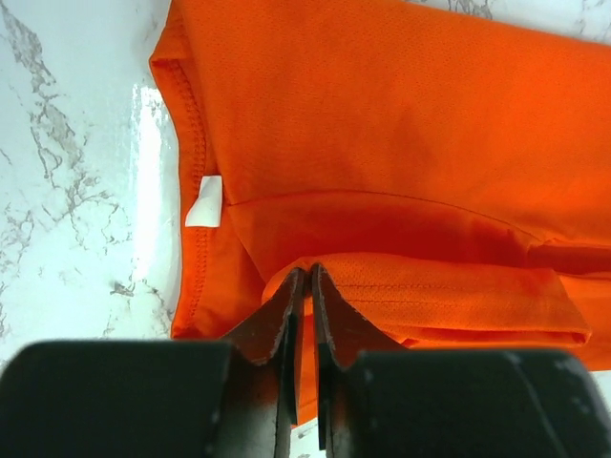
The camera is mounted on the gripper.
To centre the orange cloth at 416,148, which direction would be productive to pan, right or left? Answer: Right.
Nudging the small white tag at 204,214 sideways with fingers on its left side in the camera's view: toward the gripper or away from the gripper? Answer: Toward the gripper.
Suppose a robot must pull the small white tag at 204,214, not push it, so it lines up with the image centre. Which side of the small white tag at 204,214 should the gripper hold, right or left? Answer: Right.
